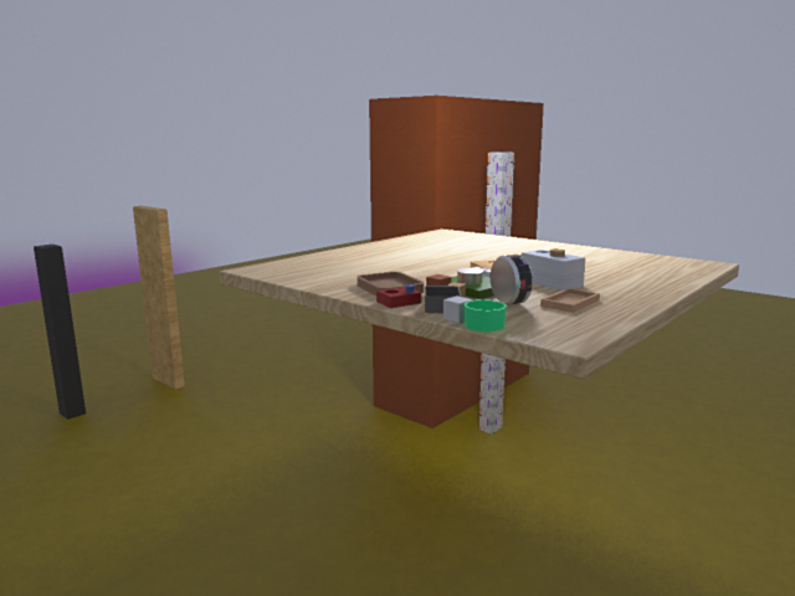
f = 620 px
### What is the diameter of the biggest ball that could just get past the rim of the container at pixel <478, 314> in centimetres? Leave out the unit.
5.8

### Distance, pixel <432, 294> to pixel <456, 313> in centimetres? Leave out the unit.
12.7

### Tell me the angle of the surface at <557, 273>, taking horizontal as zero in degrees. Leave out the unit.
89

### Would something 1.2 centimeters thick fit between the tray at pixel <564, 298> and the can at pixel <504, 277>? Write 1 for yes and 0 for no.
1

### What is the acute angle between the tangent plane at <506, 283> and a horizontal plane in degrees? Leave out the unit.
90

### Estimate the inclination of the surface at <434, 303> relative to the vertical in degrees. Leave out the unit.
1

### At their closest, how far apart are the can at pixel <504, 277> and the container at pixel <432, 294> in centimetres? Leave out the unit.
6.0

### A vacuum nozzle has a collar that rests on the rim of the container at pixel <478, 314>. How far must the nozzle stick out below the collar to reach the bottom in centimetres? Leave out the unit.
2.8

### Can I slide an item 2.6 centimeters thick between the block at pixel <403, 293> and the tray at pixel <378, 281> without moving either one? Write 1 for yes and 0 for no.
0

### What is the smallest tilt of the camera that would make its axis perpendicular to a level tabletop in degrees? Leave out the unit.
75

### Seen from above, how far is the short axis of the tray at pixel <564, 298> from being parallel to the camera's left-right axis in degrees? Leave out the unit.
42

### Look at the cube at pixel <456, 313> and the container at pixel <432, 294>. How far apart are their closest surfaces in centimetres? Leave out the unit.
1.0

